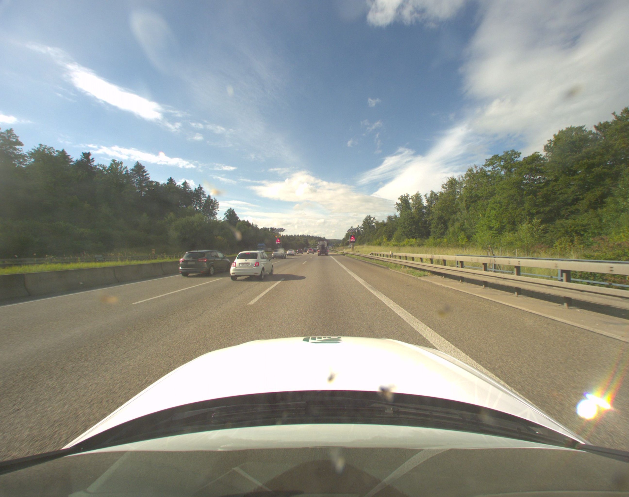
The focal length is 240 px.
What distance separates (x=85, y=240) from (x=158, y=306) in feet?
178

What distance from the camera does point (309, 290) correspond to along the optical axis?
29.7 feet

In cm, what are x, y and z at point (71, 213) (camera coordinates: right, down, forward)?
(-5853, -792, 5564)

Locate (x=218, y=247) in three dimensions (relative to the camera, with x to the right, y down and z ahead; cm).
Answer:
(-3362, 10, 7852)

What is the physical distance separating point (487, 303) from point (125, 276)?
16.1 metres

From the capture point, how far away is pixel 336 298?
7365mm

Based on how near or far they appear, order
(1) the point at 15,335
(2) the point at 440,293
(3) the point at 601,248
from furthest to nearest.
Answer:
1. (3) the point at 601,248
2. (2) the point at 440,293
3. (1) the point at 15,335

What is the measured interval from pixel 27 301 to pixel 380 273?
50.6 feet

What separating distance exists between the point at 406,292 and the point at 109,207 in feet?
306

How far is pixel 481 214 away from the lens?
56674mm

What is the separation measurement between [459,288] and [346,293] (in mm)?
4026

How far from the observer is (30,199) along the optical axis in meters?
64.7

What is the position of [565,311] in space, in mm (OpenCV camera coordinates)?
(5424, 1389, 5172)

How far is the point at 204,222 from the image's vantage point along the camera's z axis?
65834mm

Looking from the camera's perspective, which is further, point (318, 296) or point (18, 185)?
point (18, 185)

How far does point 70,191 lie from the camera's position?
7127 cm

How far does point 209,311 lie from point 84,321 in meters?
2.64

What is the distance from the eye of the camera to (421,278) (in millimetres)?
11412

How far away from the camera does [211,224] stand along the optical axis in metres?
65.4

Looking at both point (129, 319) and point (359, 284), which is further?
point (359, 284)

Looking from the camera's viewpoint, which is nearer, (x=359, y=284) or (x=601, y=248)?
(x=359, y=284)

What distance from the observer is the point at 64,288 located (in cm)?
939

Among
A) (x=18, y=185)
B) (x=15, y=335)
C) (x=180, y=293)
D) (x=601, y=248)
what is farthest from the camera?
(x=18, y=185)
